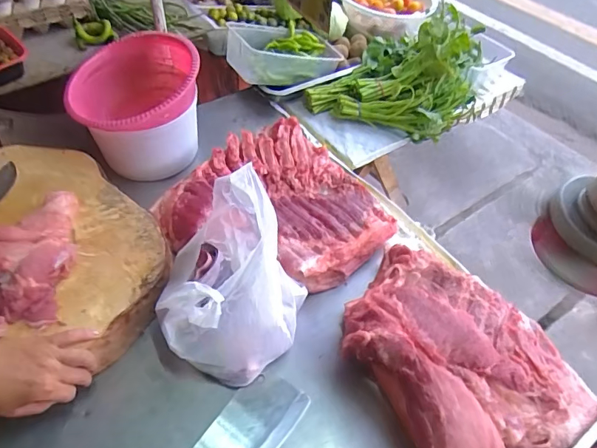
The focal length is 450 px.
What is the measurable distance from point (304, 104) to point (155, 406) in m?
0.690

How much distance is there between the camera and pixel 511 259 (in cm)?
167.8

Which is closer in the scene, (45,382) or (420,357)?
(45,382)

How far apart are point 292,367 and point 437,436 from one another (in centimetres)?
22.1

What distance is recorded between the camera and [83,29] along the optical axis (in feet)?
2.938

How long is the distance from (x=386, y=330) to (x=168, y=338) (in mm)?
292

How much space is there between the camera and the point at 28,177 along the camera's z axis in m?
0.733

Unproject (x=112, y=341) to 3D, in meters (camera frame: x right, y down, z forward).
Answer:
(-0.249, 0.157, 0.608)

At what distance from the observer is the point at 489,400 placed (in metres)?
0.592

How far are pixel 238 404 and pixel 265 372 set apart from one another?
0.194 ft

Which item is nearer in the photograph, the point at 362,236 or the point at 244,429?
the point at 244,429

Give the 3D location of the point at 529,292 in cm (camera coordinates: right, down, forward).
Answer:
(83.4, 24.7, 163.5)

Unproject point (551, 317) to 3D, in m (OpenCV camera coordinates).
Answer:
(0.910, 0.336, 1.628)

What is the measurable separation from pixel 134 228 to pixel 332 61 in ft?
2.001

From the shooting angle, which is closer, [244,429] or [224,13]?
[244,429]

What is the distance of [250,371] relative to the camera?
61.6 centimetres

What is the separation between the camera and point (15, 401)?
0.514 metres

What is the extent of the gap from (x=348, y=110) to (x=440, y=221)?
1020 mm

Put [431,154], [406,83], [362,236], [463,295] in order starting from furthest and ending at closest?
[431,154]
[406,83]
[362,236]
[463,295]

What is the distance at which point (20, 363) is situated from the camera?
1.700ft

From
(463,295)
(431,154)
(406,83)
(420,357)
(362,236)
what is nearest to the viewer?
(420,357)

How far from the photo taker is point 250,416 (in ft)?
2.009

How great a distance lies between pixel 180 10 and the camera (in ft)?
3.129
